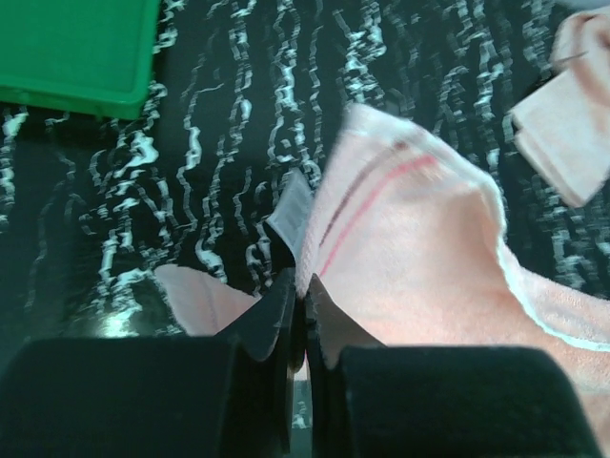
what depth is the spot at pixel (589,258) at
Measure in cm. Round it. 56 cm
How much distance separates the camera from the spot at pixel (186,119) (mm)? 429 mm
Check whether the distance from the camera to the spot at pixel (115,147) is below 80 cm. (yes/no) yes
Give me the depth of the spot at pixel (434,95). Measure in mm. 544 mm
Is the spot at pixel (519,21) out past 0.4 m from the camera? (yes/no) yes
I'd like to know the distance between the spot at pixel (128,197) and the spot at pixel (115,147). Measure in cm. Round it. 6 cm
